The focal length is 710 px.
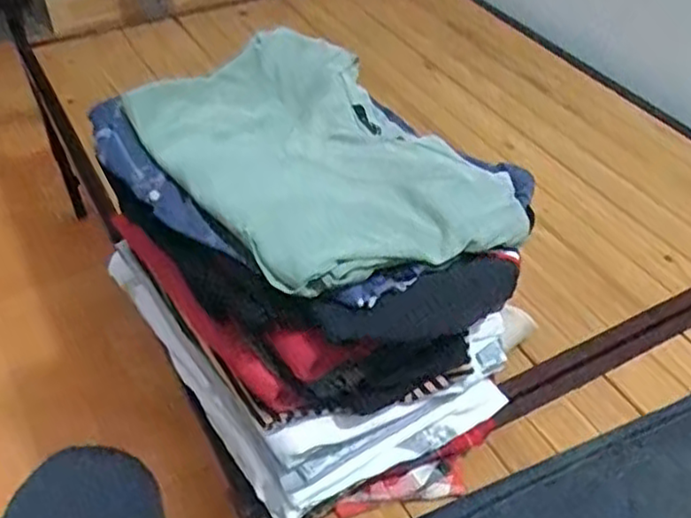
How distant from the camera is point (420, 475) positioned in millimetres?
595

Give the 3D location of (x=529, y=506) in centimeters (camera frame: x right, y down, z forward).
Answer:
(15.3, 20.6, 58.7)

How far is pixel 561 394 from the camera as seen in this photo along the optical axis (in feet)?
2.247

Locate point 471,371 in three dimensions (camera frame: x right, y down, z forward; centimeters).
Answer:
(9.9, 8.9, 55.8)

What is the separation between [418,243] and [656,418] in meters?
0.342

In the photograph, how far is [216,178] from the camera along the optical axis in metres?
0.485

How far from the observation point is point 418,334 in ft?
1.552

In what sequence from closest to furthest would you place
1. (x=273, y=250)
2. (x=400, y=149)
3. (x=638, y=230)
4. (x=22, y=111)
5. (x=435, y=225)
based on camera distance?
1. (x=273, y=250)
2. (x=435, y=225)
3. (x=400, y=149)
4. (x=638, y=230)
5. (x=22, y=111)

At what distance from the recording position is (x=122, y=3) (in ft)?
6.064

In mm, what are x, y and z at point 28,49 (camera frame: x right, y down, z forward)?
(-526, -347, 1171)

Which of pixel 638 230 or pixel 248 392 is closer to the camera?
pixel 248 392

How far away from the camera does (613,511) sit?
1.929 ft

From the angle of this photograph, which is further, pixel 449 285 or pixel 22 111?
pixel 22 111

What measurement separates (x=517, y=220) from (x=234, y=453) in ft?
0.989

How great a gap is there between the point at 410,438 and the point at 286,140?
0.263 m

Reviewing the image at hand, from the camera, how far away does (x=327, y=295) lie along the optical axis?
1.436 feet

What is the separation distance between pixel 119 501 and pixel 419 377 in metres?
0.272

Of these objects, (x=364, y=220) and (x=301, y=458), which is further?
(x=301, y=458)

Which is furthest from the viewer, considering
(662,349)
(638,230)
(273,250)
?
(638,230)

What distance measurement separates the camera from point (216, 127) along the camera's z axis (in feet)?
1.832

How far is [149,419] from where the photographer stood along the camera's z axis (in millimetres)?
1155

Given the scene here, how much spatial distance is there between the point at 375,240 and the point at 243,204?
9.0 cm

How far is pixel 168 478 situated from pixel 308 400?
0.701 metres
